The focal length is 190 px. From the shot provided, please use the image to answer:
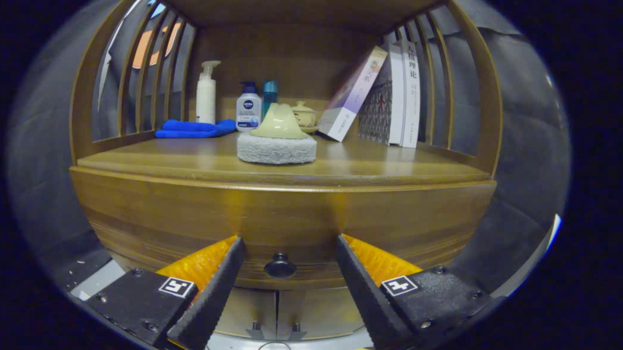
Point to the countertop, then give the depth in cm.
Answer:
(191, 158), 15.6 cm

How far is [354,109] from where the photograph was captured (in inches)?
12.24

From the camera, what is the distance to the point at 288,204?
13.0cm

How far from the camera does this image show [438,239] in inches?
6.88

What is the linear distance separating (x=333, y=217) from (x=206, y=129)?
0.297 m

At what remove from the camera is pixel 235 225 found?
0.432ft

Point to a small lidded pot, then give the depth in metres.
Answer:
[304,115], 0.382 metres

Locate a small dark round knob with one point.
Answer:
(280, 266)

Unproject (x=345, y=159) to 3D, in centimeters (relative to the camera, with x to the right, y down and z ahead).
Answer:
(3.6, -1.9, 19.6)

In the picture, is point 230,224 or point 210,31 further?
point 210,31

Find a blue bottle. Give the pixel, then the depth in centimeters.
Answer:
(269,93), 39.1 centimeters

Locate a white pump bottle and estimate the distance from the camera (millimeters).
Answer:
(207, 93), 335 millimeters

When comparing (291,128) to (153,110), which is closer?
(291,128)

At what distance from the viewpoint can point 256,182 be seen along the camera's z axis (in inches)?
5.10

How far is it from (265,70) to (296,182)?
1.367ft

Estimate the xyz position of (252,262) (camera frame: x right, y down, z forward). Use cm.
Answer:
(-5.1, 9.2, 14.9)

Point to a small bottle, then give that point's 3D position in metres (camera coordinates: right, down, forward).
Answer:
(249, 112), at (-0.142, -0.165, 0.403)

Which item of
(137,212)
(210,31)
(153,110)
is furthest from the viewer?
(210,31)

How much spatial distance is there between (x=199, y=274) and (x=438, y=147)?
14.38 inches

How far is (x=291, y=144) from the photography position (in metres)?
0.152

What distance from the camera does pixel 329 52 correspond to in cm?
39.6

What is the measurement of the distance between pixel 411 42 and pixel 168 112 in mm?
566

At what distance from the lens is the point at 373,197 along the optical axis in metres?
0.137
